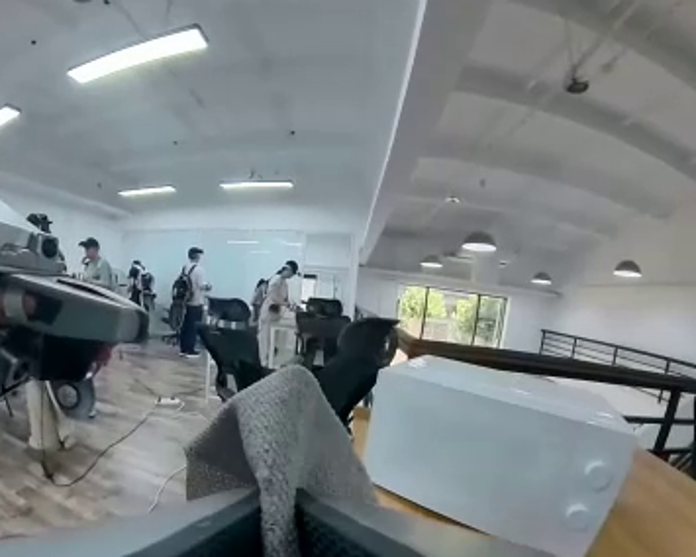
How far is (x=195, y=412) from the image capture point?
227.5cm

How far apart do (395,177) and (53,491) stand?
327.7 cm

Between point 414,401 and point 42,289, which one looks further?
point 414,401

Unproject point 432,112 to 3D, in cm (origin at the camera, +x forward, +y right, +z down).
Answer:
(160.0, 47.2, -90.4)

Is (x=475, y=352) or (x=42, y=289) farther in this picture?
(x=475, y=352)

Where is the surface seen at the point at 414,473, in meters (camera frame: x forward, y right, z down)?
(0.501, 0.145, 0.368)

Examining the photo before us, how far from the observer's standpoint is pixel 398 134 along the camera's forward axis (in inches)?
72.94

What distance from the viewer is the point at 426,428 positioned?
19.95 inches

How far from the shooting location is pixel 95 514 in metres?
0.82

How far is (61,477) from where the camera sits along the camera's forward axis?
96.8 cm

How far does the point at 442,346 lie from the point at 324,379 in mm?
503

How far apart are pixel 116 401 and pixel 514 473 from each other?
315.6 cm

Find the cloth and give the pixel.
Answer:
(273,432)

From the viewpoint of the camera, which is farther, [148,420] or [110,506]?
[148,420]

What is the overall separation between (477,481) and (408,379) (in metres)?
0.22

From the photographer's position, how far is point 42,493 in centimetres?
79.3

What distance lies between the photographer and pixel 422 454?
1.646 ft

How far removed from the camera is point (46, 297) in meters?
0.14
